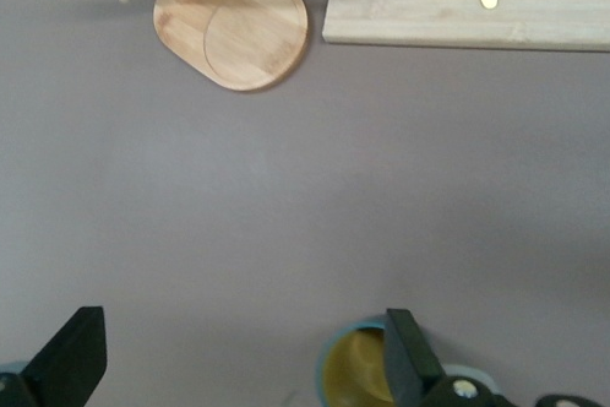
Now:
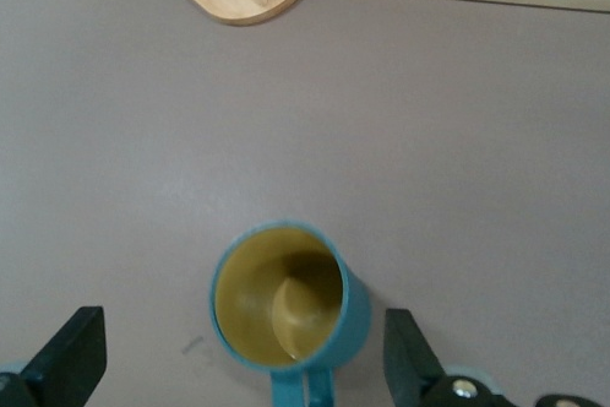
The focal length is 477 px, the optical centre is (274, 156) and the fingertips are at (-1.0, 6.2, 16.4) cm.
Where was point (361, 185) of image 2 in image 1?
[401, 238]
